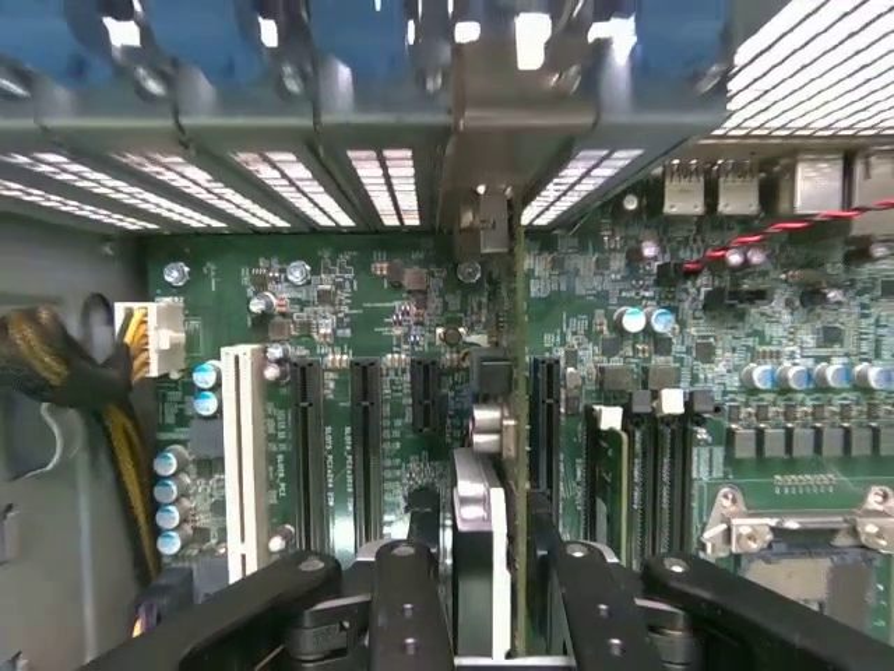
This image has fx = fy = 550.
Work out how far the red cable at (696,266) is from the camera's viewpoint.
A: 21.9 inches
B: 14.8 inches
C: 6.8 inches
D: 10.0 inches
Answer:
C
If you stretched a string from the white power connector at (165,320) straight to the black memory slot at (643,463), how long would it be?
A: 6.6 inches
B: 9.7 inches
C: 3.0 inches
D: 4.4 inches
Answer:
A
